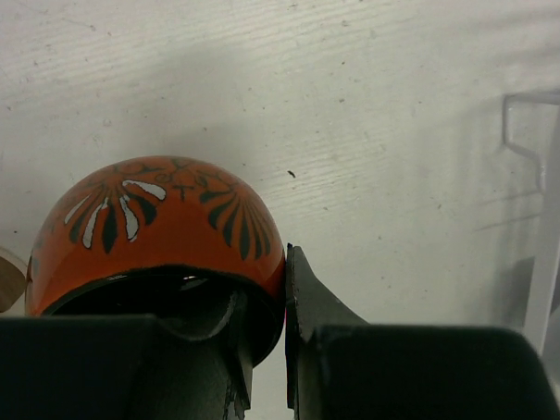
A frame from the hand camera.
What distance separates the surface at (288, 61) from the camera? Around 18.7 cm.
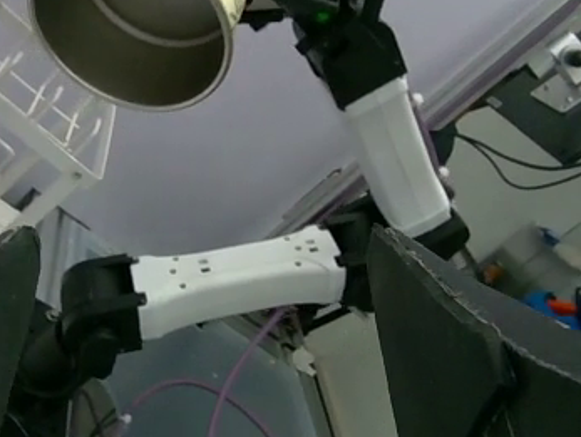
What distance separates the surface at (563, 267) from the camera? Around 330.8 cm.
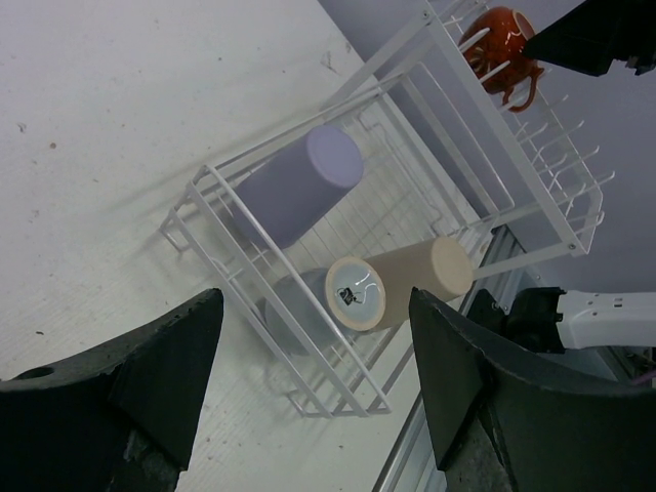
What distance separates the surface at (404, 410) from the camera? Around 51.8 cm.
